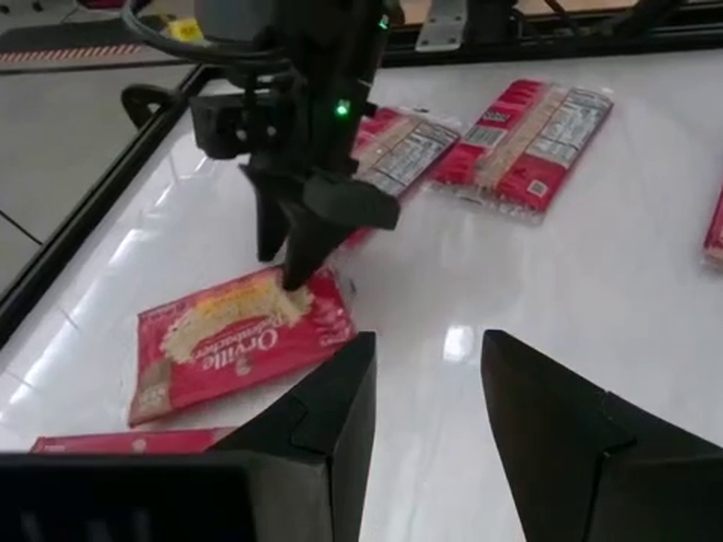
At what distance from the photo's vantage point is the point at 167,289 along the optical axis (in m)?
0.420

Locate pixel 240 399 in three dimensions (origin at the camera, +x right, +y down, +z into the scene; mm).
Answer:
(-82, 87, 334)

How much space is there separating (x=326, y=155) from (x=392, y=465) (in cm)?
19.1

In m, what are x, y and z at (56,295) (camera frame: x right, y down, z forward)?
(-0.272, 0.022, 0.447)

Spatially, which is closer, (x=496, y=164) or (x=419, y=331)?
(x=419, y=331)

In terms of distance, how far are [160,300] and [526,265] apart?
295 mm

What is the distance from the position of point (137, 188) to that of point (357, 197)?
13.19 inches

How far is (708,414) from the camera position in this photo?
0.855ft

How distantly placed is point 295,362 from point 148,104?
0.443 metres

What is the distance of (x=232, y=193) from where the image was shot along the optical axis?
48.5 centimetres

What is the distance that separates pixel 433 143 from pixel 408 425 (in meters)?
0.264

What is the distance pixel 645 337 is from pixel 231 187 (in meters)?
0.384

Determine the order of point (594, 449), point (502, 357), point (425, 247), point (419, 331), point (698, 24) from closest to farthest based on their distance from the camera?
1. point (594, 449)
2. point (502, 357)
3. point (419, 331)
4. point (425, 247)
5. point (698, 24)

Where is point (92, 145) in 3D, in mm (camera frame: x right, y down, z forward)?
(-1251, -586, 2333)

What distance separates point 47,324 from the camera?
1.400 ft

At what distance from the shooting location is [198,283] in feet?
1.361

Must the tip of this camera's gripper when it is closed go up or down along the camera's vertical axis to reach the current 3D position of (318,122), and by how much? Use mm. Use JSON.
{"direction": "up", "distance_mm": 108}

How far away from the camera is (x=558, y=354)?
11.97 inches

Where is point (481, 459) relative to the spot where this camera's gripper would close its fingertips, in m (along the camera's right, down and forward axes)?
(0.053, 0.088, 0.167)

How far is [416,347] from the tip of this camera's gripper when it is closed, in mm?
226

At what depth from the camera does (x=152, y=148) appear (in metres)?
0.566

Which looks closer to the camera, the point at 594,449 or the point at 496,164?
the point at 594,449

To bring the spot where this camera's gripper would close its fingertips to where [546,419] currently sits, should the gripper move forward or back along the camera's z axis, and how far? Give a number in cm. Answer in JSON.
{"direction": "back", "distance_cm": 3.7}

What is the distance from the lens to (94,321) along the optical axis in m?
0.415

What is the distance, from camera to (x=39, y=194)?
2.153m

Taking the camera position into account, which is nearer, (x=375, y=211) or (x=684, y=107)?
(x=375, y=211)

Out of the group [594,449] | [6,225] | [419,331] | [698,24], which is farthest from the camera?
[6,225]
